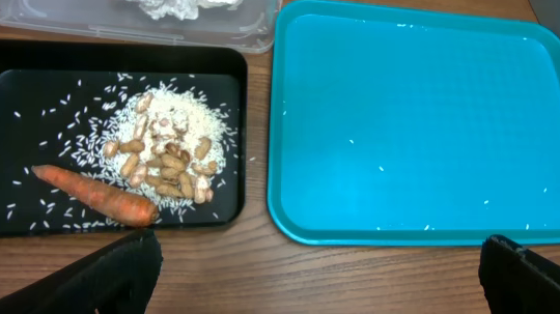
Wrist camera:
Side offset from my fingertips to the carrot near <118, 204> (millimetres)? No need to be exact.
left 178 mm
From the tips of the fingers, how far is it to the teal tray near <437, 152> (millimetres)? No need to be exact.
332 mm
Estimate how much forward motion is left before the fingertips draw level with the carrot near <118, 204>. In millimetres, please. No need to be exact.
163 mm
